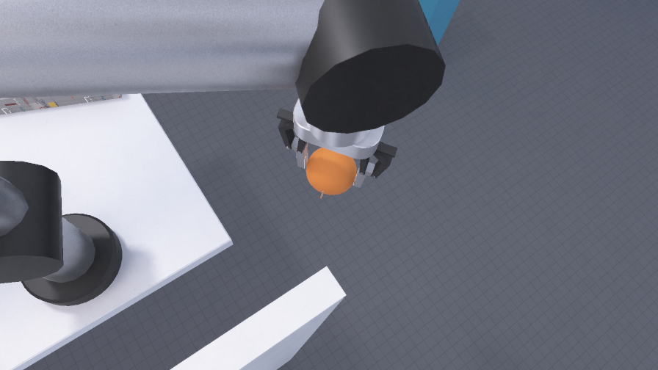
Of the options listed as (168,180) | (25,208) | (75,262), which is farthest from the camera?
(168,180)

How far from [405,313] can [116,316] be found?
35.28 inches

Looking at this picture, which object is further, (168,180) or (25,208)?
(168,180)

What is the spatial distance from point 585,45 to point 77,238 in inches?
84.72

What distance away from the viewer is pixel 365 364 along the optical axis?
4.476ft

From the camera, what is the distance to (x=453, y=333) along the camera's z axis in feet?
4.688

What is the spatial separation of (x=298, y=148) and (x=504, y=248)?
4.115ft

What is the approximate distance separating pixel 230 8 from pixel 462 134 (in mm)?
1584

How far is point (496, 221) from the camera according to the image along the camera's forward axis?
1.601 meters

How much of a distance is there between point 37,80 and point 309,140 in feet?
0.842

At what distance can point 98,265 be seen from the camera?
2.076 ft

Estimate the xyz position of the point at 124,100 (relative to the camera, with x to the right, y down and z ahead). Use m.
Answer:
(-0.359, -0.148, 0.780)

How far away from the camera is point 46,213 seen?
0.489m

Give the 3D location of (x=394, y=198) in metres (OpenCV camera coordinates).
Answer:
(0.236, 0.049, 1.593)

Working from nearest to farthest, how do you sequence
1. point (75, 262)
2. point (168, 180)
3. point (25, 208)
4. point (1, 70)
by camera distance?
point (1, 70) < point (25, 208) < point (75, 262) < point (168, 180)

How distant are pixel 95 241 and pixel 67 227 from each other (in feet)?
0.294

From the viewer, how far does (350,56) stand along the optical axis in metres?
0.257

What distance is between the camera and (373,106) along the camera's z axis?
31.5 centimetres

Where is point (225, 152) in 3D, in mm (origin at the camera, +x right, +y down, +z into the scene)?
(-373, -117, 1594)

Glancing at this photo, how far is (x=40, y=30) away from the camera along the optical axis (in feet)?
0.759

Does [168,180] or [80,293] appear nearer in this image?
[80,293]

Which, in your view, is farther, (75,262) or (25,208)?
(75,262)

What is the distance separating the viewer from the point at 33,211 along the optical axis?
0.477 meters
